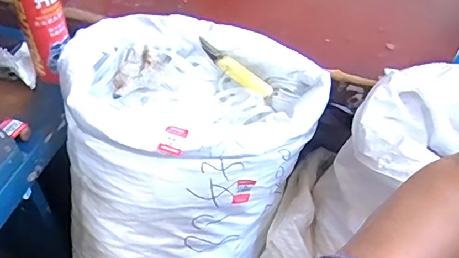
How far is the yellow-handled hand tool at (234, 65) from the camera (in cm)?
66.5
